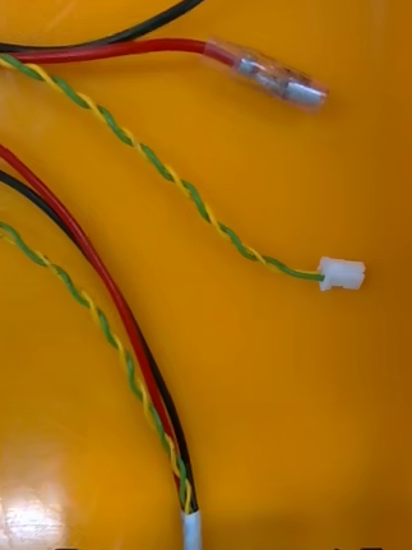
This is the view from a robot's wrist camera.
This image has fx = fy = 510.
How far is point x=52, y=0 away from point x=218, y=508 in inches? Digits only.
4.3

Of point x=103, y=425 and point x=292, y=86, which one is farther from the camera?
point x=103, y=425

Depth ordering question: point x=52, y=0 in front of point x=218, y=508 relative to the camera? Return a boolean.
True

Report the depth value at point x=102, y=356. Use inches. Digits only.
4.2

Next, the distance between point x=36, y=26 and point x=102, y=356. Use inches. Digits only.
2.5

Work out how far point x=36, y=26 is from the camera's viewpoint. Use inches. Digits only.
3.7

